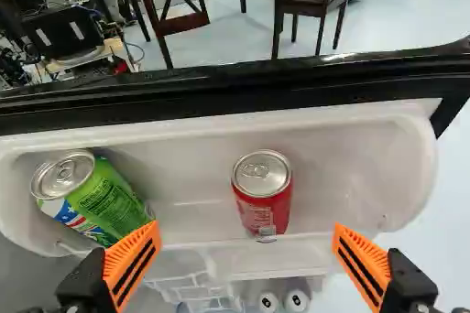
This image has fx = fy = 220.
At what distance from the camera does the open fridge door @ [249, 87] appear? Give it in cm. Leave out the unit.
16.3
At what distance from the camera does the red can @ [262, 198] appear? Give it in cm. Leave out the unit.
18.2
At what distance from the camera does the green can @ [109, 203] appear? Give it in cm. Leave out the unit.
19.9
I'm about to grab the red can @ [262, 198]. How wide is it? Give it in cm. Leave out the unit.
4.9
